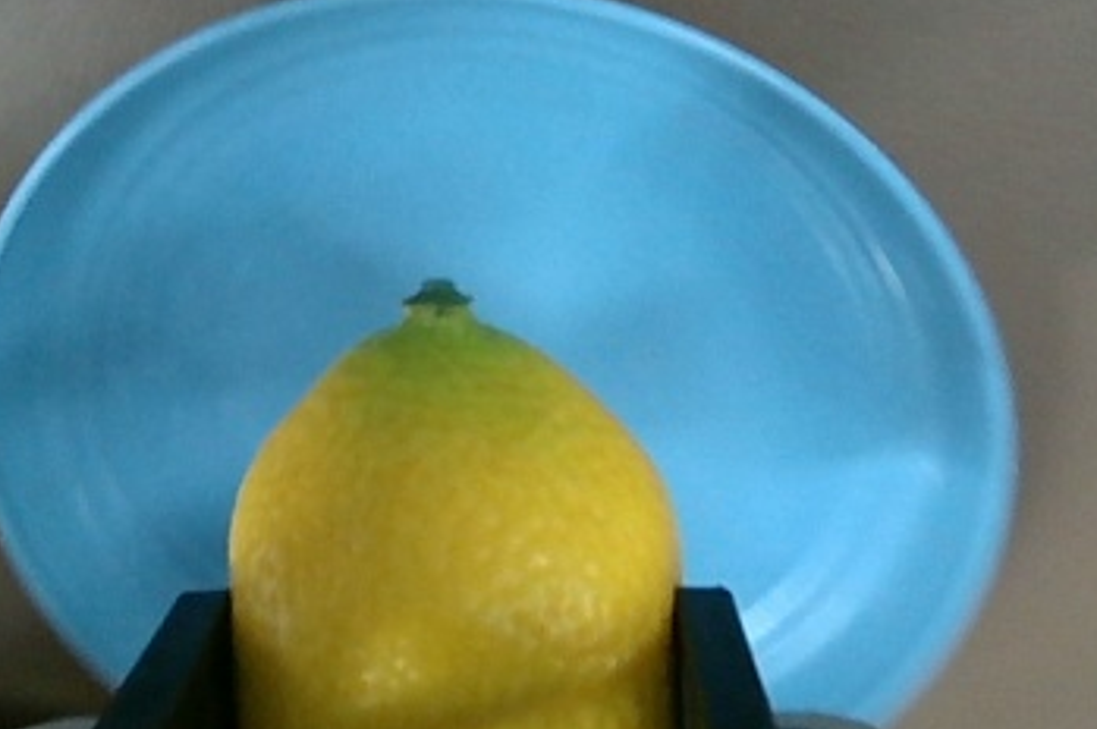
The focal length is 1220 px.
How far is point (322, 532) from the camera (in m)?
0.145
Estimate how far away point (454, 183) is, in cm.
23.3
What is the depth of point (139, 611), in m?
0.269
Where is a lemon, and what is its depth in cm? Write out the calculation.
Position in the image: (454, 614)
Endpoints: (234, 615), (671, 615)
Size in the image = 671 - 234 = 437 px
Physical size ≈ 5.3 cm
Depth = focal length * physical size / size in the image = 1220 * 5.3 / 437 = 14.8 cm
